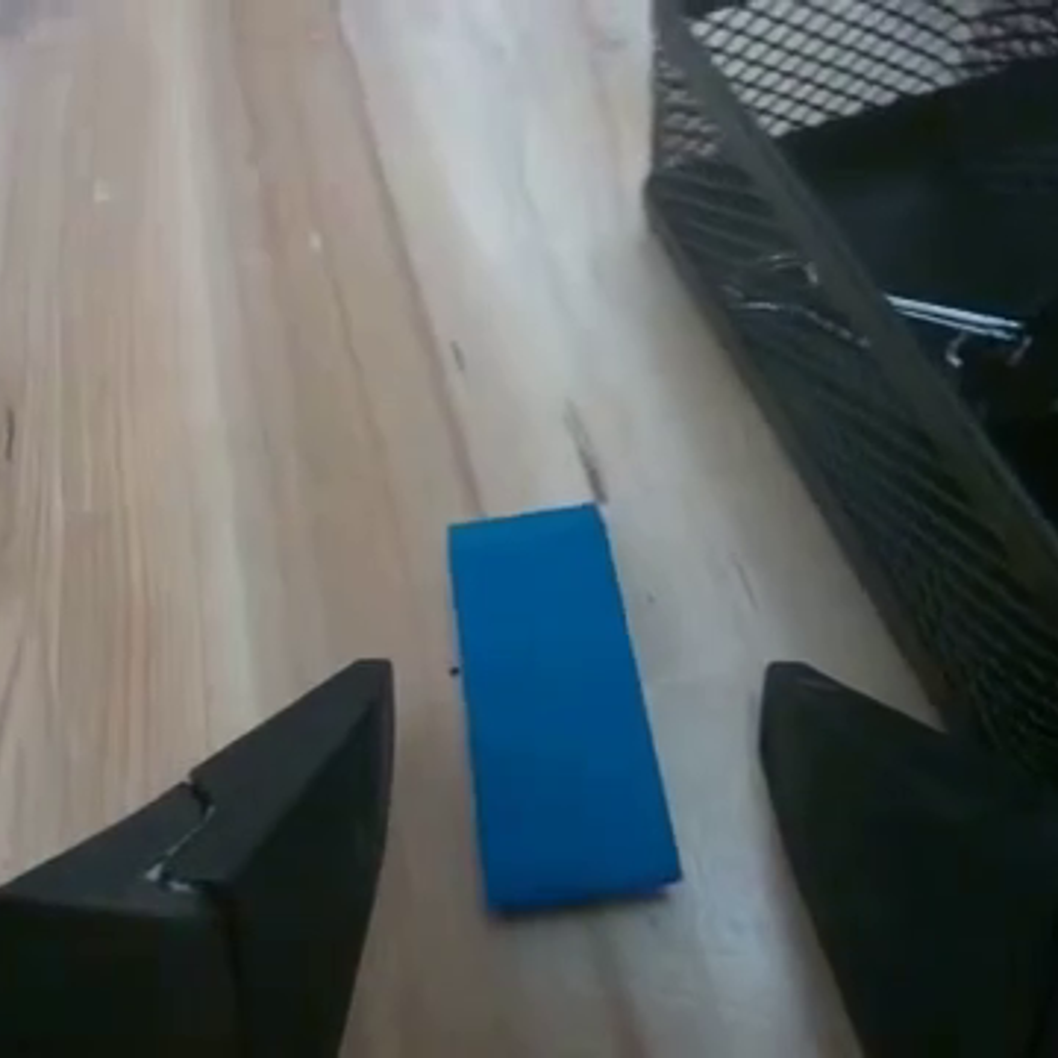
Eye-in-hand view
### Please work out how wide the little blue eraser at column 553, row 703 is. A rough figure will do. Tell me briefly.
I'd estimate 20 millimeters.

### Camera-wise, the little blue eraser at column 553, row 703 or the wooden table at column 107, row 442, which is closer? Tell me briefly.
Should be the little blue eraser.

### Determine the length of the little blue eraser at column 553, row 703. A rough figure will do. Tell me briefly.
It's about 46 millimeters long.

